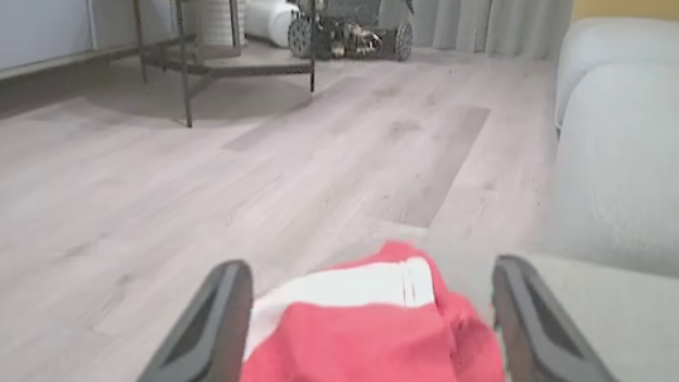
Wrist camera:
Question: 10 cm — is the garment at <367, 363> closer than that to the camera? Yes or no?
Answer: No.

